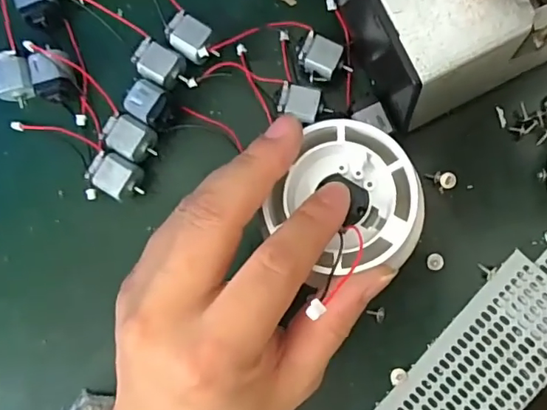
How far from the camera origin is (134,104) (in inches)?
10.88

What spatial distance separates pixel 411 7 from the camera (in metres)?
0.19

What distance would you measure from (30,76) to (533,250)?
268 mm

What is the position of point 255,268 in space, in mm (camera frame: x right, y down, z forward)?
(-5, 20, 159)

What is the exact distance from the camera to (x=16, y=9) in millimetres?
291

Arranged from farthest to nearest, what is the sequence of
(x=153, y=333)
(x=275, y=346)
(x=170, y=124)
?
(x=170, y=124) → (x=275, y=346) → (x=153, y=333)

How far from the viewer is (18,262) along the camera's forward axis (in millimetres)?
301

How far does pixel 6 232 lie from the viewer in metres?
0.30

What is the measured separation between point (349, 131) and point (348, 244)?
40 millimetres

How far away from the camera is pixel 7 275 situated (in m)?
0.30

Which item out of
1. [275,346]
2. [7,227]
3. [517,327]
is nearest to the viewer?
[275,346]

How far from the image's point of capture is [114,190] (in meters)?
0.28

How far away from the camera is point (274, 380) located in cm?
17.8

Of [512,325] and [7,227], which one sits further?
[7,227]

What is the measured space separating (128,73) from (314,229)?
0.533ft

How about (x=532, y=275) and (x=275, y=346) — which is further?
(x=532, y=275)

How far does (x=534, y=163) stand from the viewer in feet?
0.81

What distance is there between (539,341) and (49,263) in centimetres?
25.6

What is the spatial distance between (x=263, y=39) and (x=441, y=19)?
114 mm

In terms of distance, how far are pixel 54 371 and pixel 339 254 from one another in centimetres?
18.5

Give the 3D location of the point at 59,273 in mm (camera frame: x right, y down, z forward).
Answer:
(-110, 37, 293)

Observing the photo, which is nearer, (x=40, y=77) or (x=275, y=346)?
(x=275, y=346)

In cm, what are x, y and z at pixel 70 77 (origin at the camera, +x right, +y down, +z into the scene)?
(-10.0, -6.4, 28.5)
